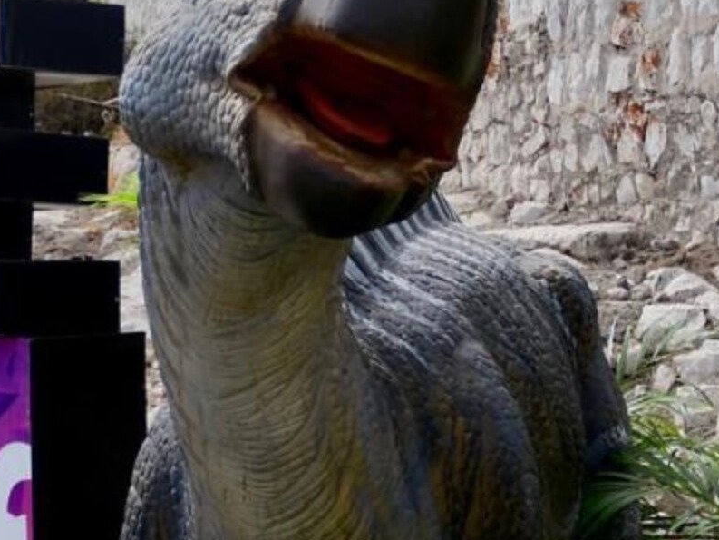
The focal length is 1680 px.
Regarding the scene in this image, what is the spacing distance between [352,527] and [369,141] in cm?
72

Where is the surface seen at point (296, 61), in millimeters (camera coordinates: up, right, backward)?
(220, -67, -1778)

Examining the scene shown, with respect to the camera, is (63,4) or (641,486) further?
(63,4)

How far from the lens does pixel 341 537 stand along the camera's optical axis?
7.45 ft

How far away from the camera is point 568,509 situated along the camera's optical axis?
9.85ft

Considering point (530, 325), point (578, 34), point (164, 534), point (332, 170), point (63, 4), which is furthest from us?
point (578, 34)

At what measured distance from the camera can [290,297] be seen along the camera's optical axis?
6.66ft

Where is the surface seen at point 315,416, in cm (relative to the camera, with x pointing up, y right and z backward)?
(-19, -6, -216)

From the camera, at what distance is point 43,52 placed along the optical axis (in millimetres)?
4498

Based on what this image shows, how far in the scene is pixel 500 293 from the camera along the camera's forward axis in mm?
2997

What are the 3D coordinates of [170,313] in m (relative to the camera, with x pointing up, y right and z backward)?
(-0.06, -0.24, -2.12)

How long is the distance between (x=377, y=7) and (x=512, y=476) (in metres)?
1.08

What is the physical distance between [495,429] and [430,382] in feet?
0.41

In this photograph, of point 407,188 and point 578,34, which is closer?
point 407,188

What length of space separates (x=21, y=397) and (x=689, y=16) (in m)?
4.71

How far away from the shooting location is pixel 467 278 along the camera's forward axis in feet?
9.60

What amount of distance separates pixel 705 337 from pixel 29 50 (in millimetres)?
3037

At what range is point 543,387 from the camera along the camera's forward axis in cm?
294

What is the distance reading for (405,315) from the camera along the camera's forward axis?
2645 millimetres

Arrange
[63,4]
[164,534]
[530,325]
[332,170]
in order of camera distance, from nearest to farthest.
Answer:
[332,170], [164,534], [530,325], [63,4]

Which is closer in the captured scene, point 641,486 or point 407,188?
point 407,188

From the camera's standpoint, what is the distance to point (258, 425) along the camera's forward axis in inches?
83.7

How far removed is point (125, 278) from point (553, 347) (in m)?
5.76
